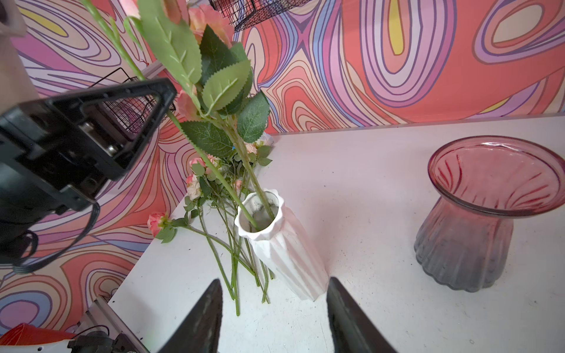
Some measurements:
What's the distance to the spot at pixel (427,86) from the camera position (centimetres)? Number only. 51
What's the distance to the spot at pixel (176,59) from the camera position (centimetres)? Number only. 14
What's the distance to the spot at pixel (445,32) from the camera position (centimetres)? Number only. 43
What's the distance to the spot at pixel (432,76) from the camera position (centimetres)? Number only. 49
What's the distance to the spot at pixel (378,279) from the camera position (centimetres)? Number only. 36
What's the distance to the spot at pixel (50,129) from the camera position (centimetres)? Number only. 13
